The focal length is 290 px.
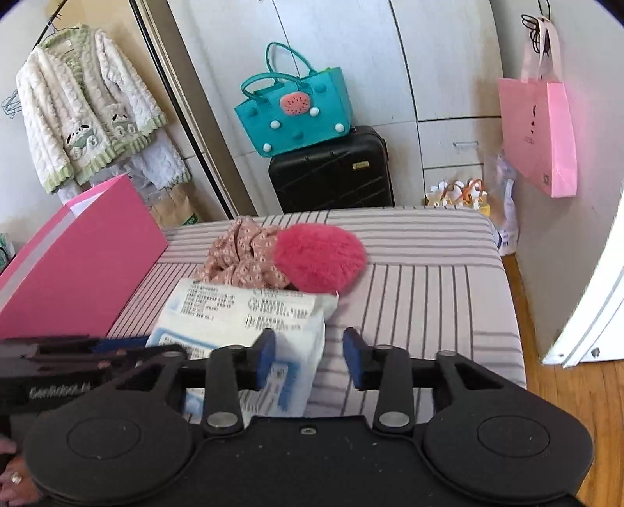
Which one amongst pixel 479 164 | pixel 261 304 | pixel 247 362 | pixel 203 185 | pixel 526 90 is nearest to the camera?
pixel 247 362

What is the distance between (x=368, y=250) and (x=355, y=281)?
0.035 meters

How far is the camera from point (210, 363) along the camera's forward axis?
8.7 cm

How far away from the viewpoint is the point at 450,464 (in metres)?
0.039

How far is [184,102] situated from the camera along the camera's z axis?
100.7cm

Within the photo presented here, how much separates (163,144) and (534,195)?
143.4cm

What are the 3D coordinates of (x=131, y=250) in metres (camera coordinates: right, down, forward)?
(-0.200, -0.024, 0.287)

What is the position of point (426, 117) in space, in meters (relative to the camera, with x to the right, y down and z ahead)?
(0.405, -0.522, 0.832)

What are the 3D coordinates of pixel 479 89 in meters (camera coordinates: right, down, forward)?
(0.576, -0.610, 0.705)

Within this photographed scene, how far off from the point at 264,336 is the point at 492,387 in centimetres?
9.4

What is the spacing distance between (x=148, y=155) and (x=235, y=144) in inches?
17.13

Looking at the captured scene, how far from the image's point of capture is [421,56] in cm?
68.2

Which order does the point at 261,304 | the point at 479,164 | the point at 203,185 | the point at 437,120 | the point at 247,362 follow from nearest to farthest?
1. the point at 247,362
2. the point at 261,304
3. the point at 437,120
4. the point at 479,164
5. the point at 203,185

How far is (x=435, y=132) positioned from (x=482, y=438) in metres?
1.050

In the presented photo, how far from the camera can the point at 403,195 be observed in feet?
3.498

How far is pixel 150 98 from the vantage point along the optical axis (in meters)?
0.889

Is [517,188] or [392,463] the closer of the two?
[392,463]

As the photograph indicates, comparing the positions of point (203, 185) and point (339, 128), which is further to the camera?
point (203, 185)

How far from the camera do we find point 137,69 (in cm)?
85.7

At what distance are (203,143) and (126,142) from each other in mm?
361

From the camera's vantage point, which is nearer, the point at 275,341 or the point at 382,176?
the point at 275,341

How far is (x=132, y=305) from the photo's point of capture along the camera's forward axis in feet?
0.903

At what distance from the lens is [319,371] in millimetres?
170
